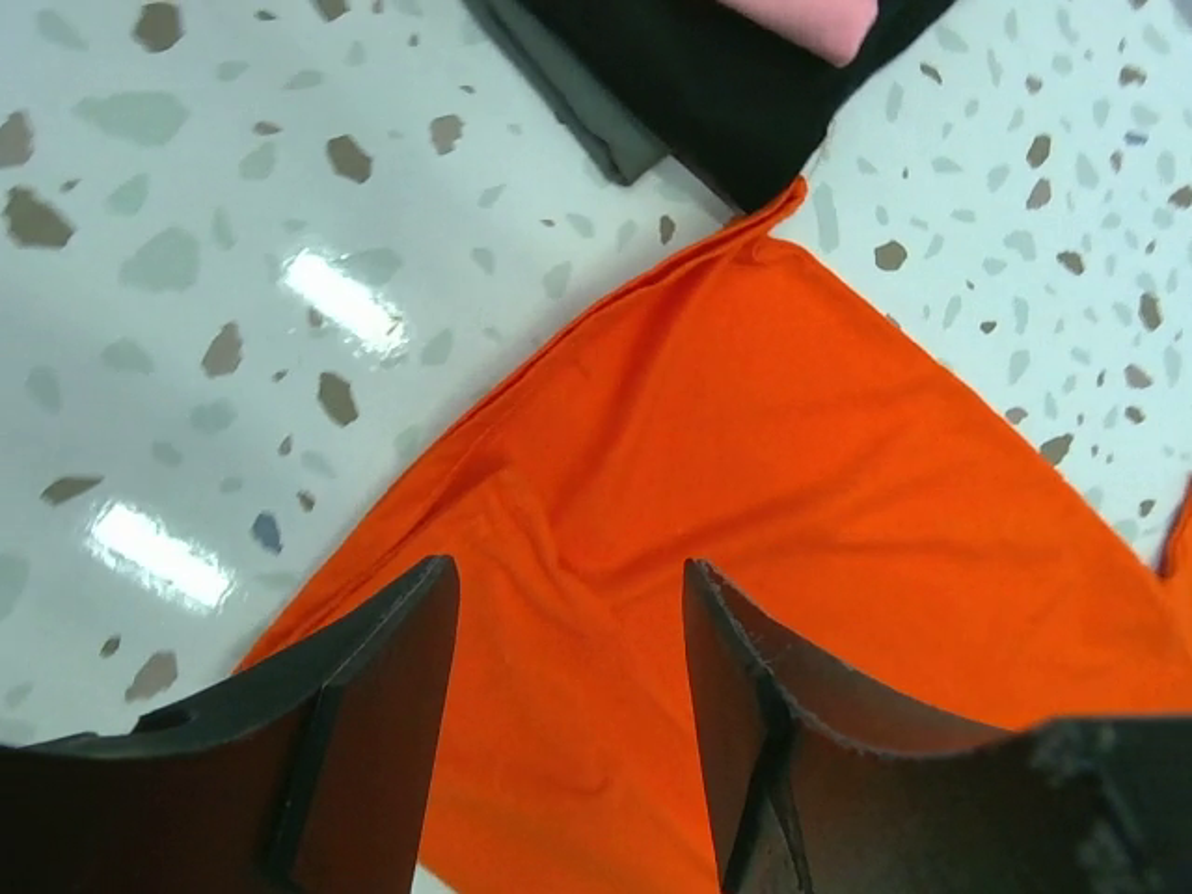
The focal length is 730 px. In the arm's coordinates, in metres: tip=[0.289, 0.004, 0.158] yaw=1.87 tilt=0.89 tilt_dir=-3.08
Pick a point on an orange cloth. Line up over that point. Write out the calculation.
Orange cloth: at (731, 414)
Going straight down, the gripper lands at: (480, 520)
Error right in the image ≈ 0.109 m
Error up in the image ≈ 0.045 m
Image right, in the arm's axes = (cos(yaw), sin(yaw)) = (cos(1.87), sin(1.87)) = (-0.295, 0.956)
Image up, in the arm's axes = (-sin(yaw), cos(yaw)) = (-0.956, -0.295)
Move = error right × image right + error up × image up = 0.109 × (-0.295, 0.956) + 0.045 × (-0.956, -0.295) = (-0.075, 0.091) m
Goal = tip + move = (0.289, 0.004) + (-0.075, 0.091) = (0.214, 0.095) m
Distance to move = √((-0.075)² + 0.091²) = 0.118 m
Lined up before the move (within 0.02 m)? 0.118 ≥ 0.02, so no
